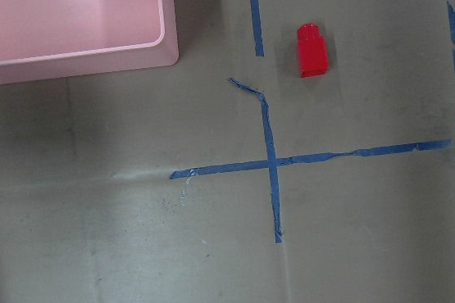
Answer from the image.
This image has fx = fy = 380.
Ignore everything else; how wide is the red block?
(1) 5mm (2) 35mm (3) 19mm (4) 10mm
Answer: (2)
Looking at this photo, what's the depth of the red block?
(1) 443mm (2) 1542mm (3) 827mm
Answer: (1)
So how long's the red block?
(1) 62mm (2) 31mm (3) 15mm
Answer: (1)
